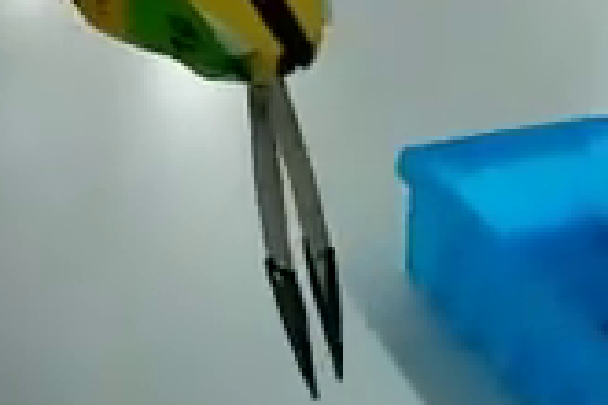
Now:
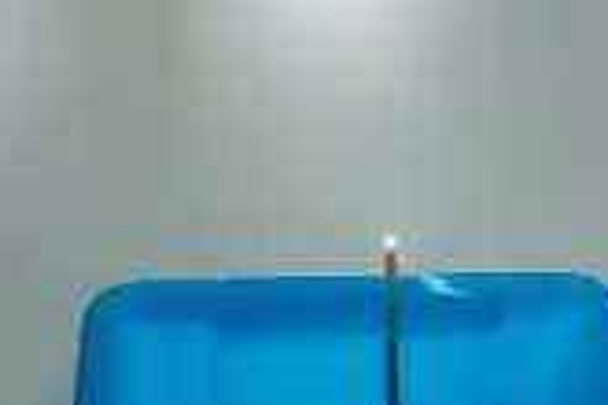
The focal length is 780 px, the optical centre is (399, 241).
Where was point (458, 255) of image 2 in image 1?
hidden
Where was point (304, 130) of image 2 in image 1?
[384, 121]
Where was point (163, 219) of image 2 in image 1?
[335, 176]
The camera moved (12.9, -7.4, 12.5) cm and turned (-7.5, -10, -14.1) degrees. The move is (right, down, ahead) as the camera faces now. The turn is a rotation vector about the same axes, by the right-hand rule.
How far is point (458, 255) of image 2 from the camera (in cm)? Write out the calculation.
Same point in image 1: hidden, so can't triangulate
Depth by eye: about 26.1 cm
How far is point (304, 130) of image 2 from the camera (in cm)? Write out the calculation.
Same point in image 1: (384, 121)
Lens distortion: small
Without the rotation = (384, 121) rotated by (7.5, 10, 14.1) degrees = (566, 29)
Parallax in x = 566 - 304 = 262 px
Pixels from centre = 566 - 399 = 167 px
Depth = (focal length * move right - pixels from centre * move ahead) / parallax = (780 * 12.9 - 167 * 12.5) / 262 = (10062 - 2087.5) / 262 = 7974.5 / 262 = 30.4 cm
